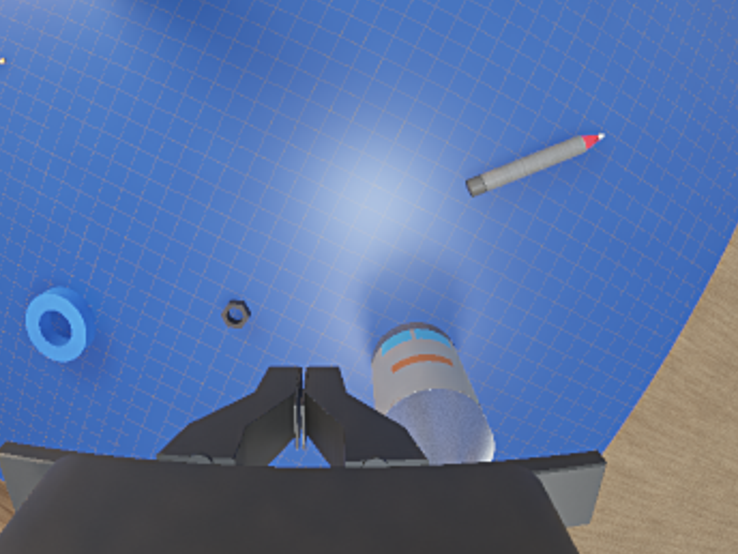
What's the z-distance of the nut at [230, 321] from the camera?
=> 40.7 centimetres
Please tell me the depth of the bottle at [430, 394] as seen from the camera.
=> 30.7 centimetres
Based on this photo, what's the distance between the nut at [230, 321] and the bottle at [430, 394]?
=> 17.4 centimetres
